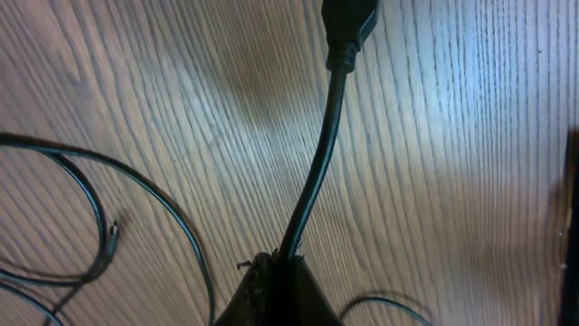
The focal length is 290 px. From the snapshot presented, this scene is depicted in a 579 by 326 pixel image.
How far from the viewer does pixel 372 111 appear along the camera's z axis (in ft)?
0.732

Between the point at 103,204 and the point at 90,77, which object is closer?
the point at 90,77

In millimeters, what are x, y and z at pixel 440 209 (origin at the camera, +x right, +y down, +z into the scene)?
(136, 42, 258)

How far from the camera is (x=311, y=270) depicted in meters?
0.273

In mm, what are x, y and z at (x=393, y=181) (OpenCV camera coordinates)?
(90, 17, 246)

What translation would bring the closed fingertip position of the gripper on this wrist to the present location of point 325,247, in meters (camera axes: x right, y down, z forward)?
(0.035, 0.043, 0.170)

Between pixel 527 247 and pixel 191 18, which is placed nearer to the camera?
pixel 191 18

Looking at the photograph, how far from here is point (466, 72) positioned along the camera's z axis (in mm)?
217

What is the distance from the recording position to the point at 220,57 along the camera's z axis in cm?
20.2

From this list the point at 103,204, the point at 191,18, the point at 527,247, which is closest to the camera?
the point at 191,18

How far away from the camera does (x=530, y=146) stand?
242mm

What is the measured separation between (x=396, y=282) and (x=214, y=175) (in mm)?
203

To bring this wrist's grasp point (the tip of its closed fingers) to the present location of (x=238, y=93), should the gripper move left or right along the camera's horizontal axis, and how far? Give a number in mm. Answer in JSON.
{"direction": "left", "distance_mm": 35}

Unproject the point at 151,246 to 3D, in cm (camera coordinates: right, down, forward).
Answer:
(-11.7, 7.4, 25.3)

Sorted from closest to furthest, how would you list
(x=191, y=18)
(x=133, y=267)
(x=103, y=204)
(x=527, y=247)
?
(x=191, y=18) → (x=103, y=204) → (x=133, y=267) → (x=527, y=247)

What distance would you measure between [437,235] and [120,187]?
277mm

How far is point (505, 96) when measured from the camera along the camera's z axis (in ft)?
0.740

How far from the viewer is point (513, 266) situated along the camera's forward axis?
28.9 centimetres

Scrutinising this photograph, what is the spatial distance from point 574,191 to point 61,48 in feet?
1.397

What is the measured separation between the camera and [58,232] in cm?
24.2

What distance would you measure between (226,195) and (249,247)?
0.055 m

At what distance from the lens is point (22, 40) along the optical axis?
0.191 meters

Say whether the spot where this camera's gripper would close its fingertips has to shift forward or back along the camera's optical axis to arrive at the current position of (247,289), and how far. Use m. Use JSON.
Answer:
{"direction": "back", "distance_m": 0.025}

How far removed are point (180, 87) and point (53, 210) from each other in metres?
0.148

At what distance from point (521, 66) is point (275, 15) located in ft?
0.613

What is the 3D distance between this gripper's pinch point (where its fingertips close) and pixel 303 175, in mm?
146

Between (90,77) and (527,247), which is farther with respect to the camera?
(527,247)
